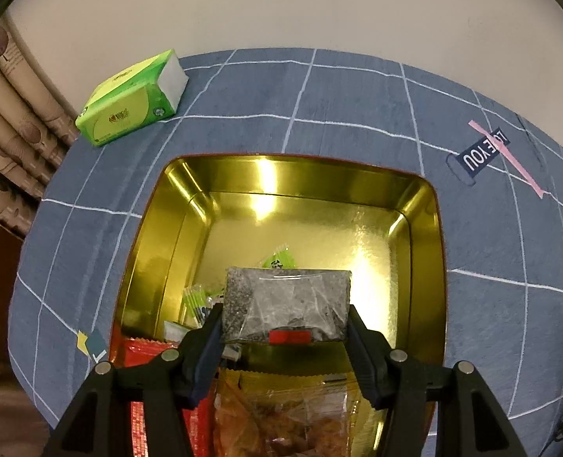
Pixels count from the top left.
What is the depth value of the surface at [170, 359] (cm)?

6.9 centimeters

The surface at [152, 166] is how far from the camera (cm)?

21.4 centimeters

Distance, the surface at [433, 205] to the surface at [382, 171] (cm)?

3.7 centimeters

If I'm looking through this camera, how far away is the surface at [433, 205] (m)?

0.120 meters

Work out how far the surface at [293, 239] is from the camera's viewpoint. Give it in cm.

16.8 centimeters

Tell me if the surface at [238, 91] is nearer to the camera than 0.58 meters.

Yes

